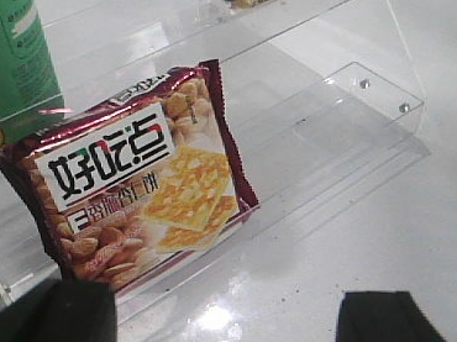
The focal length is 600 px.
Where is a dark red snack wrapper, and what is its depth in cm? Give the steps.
Location: (131, 187)
Edge pixels: (39, 231), (233, 138)
Span in the image = √((233 − 39)² + (231 − 138)²) = 215 px
True span ≈ 13.5 cm
Distance from the camera = focal length × true span / span in the image = 600 × 13.5 / 215 = 37.7 cm
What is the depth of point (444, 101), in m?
0.541
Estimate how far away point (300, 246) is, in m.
0.434
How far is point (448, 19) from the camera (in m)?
0.635
